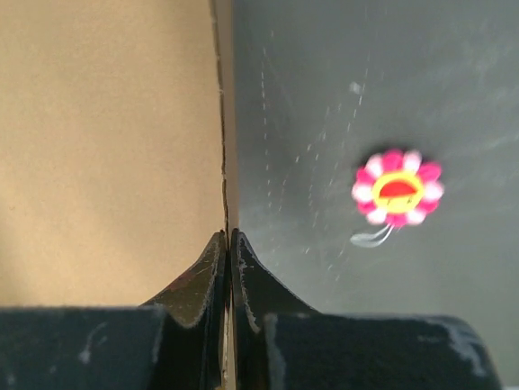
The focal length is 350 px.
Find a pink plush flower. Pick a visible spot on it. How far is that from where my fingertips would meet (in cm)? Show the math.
Where the fingertips would meet: pixel (230, 238), depth ≈ 14.9 cm
Pink plush flower: pixel (398, 189), depth ≈ 29.4 cm
Forward = object depth - fingertip depth = 29.4 - 14.9 = 14.5 cm
Right of the fingertips ≈ 13.7 cm
Down from the fingertips ≈ -2.1 cm
Total distance = √(forward² + right² + down²) = √(14.5² + 13.7² + (-2.1)²) = 20.1 cm
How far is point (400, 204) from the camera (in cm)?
29.9
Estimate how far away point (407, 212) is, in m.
0.30
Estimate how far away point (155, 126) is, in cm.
20.0
